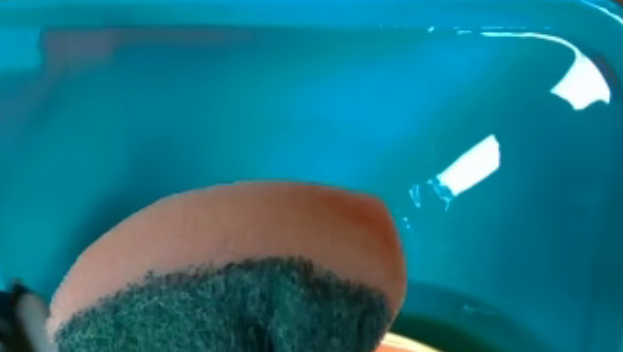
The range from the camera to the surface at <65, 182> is 35.4 cm.
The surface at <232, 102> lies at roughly 29.7 cm from the camera.
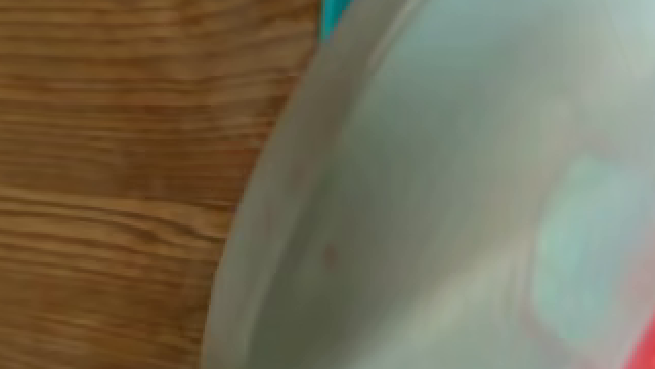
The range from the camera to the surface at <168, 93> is 27.3 cm.
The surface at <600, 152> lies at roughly 13.7 cm from the camera.
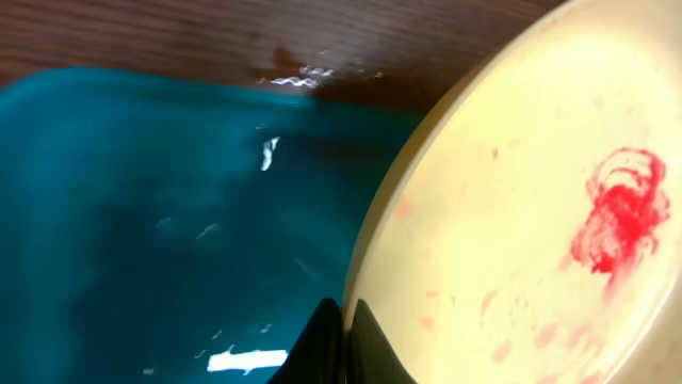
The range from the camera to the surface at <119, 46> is 14.5 cm.
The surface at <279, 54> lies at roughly 16.2 cm from the camera.
